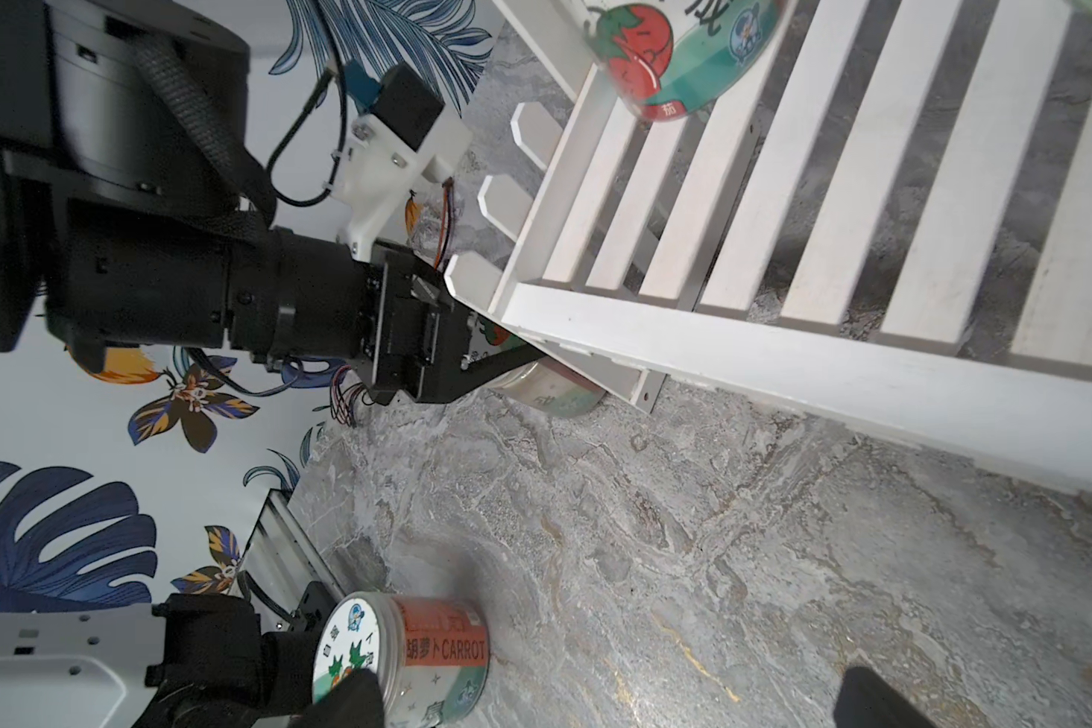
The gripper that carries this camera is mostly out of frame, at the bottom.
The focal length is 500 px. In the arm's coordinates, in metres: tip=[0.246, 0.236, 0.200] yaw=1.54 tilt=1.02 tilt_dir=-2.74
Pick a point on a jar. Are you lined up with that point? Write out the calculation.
Jar: pixel (674, 33)
Where the gripper would land if it went straight down: (840, 674)
Error right in the picture ≈ 0.011 m (as if seen from straight overhead; perspective puts the point's pixel left of the landing spot)
Error up in the picture ≈ 0.207 m
Picture right, in the arm's axes = (cos(yaw), sin(yaw)) = (cos(1.54), sin(1.54)) = (0.031, 1.000)
Picture up, in the arm's axes = (-sin(yaw), cos(yaw)) = (-1.000, 0.031)
Move = error right * picture right + error up * picture up = 0.011 * (0.031, 1.000) + 0.207 * (-1.000, 0.031) = (-0.207, 0.017) m
Target = tip + move = (0.246, 0.236) + (-0.207, 0.017) = (0.039, 0.253) m
Length of the move = sqrt((-0.207)^2 + 0.017^2) = 0.208 m
Lined up (within 0.02 m)? 0.208 >= 0.02, so no
